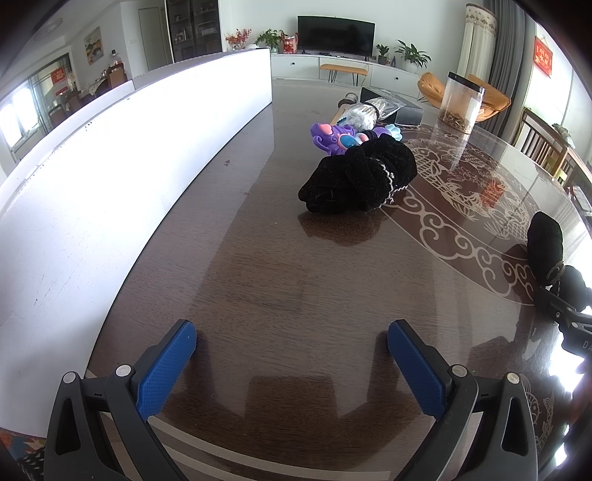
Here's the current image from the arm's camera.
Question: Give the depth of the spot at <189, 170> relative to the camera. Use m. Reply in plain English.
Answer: 0.181 metres, roughly.

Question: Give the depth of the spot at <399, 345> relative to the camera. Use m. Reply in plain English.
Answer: 0.094 metres, roughly.

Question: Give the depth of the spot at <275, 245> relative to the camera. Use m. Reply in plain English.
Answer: 0.149 metres, roughly.

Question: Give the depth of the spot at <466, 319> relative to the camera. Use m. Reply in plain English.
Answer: 0.113 metres, roughly.

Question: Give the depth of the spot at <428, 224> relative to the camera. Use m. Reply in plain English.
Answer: 0.160 metres, roughly.

